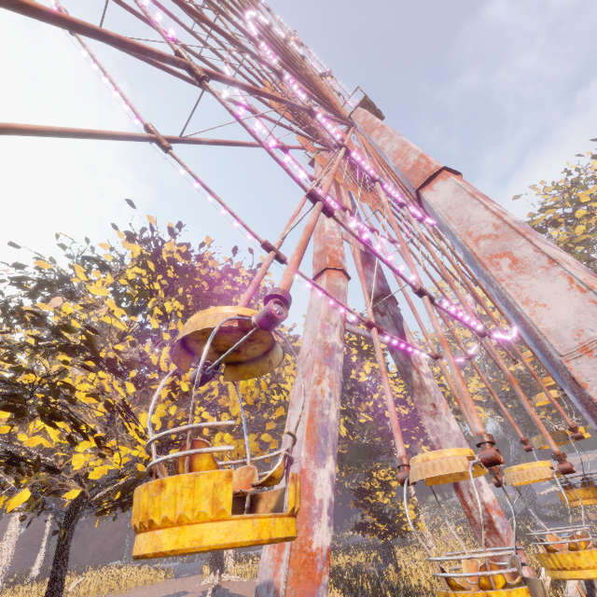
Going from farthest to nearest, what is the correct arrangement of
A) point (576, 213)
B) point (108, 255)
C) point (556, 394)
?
point (576, 213) → point (556, 394) → point (108, 255)

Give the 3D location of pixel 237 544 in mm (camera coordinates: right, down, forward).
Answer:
(-509, 2049, 2488)

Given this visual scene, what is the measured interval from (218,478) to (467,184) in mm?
10768

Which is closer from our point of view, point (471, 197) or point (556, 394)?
point (471, 197)

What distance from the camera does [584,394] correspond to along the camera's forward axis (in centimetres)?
422

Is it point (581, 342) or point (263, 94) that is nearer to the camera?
point (581, 342)

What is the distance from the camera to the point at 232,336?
4473 mm

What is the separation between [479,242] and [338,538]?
73352 mm

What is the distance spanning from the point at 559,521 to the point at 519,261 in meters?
55.4

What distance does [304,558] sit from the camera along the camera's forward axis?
6.62m

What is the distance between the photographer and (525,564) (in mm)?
5395

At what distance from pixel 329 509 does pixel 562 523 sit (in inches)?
2045

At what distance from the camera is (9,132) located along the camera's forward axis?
17.1 feet

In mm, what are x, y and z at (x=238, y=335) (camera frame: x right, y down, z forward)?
(-901, 552, 4469)

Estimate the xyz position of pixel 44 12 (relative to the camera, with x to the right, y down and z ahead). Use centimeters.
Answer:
(-366, -411, 429)

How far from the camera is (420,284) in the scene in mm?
9422

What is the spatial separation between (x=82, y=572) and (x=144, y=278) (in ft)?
185

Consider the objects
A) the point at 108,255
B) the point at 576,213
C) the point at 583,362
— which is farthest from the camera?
the point at 576,213

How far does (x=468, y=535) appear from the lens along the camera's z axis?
3838 cm

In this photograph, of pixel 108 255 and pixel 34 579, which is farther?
pixel 34 579

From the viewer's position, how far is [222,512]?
8.38 ft

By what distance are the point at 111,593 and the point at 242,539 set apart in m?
41.9

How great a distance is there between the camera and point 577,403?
4.55 meters
